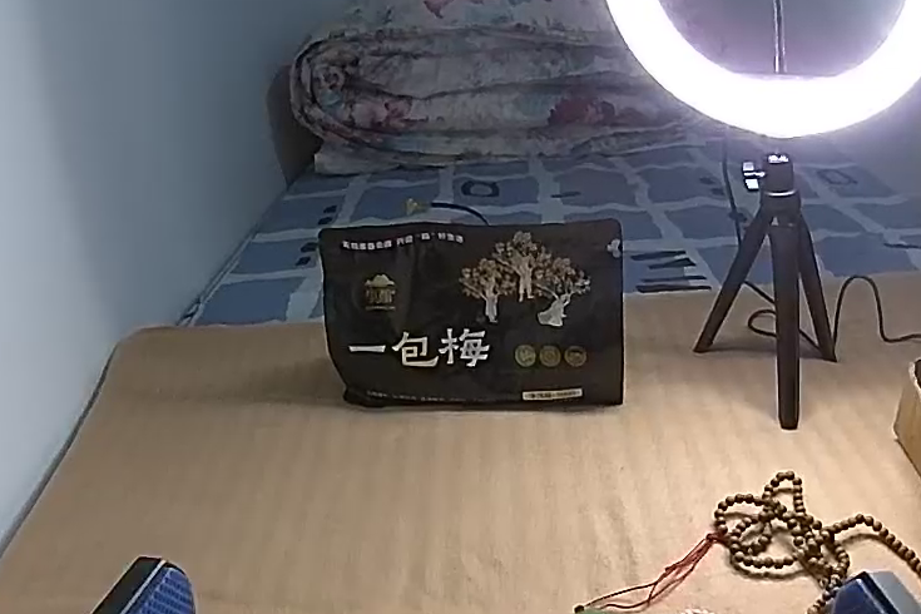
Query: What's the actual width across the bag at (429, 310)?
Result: My estimate is 5.6 in.
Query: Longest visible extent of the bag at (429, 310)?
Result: My estimate is 9.2 in.
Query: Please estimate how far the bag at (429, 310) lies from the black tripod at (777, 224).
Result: Somewhere around 10.9 in.
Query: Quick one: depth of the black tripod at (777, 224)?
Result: The black tripod at (777, 224) sits about 21.9 in away.
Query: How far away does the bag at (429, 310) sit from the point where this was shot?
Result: The bag at (429, 310) sits about 23.5 in away.
